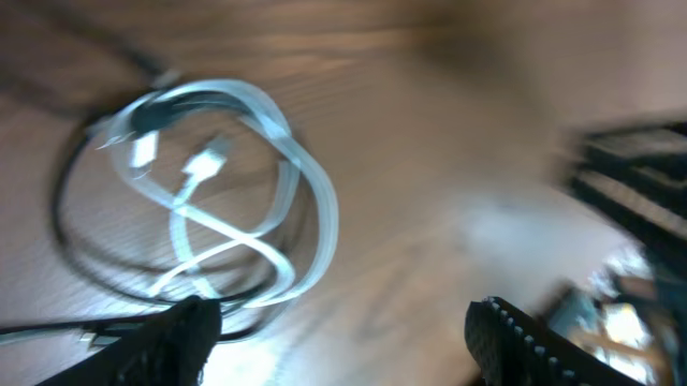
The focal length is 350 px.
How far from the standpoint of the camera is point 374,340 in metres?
0.327

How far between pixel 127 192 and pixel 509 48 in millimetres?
433

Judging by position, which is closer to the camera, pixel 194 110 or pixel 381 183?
pixel 194 110

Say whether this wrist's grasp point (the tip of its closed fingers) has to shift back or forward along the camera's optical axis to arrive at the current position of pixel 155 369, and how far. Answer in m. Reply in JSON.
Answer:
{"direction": "back", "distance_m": 0.024}

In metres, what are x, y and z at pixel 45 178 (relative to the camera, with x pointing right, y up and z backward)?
(-0.160, 0.008, -0.184)

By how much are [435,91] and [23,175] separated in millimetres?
324

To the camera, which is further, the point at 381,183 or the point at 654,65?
the point at 654,65

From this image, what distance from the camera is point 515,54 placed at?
1.417ft

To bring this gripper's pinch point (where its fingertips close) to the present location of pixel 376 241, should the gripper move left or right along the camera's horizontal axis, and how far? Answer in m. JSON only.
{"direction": "right", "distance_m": 0.029}

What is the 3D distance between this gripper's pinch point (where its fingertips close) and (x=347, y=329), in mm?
229

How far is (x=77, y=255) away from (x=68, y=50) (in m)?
0.112

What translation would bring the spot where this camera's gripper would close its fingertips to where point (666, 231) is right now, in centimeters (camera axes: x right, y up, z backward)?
(15.3, 1.6, -6.9)

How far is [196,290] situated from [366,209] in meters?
0.151

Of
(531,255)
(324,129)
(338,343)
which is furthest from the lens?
(531,255)

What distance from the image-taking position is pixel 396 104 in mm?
324

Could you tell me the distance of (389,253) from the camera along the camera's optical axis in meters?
0.330

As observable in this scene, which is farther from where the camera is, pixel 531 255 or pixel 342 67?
pixel 531 255

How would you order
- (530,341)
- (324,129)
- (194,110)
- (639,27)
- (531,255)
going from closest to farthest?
(530,341) < (194,110) < (324,129) < (531,255) < (639,27)

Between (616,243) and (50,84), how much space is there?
0.864m

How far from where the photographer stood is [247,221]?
0.249 metres

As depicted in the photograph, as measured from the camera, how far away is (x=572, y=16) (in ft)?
1.683

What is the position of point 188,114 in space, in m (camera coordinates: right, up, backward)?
(-0.101, 0.051, -0.222)

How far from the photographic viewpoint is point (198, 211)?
229 mm

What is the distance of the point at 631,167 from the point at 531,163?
31.8 centimetres

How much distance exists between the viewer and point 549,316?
49.9 centimetres

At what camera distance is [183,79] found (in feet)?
0.719

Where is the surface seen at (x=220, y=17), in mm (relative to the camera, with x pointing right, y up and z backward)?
(-83, 116, -229)
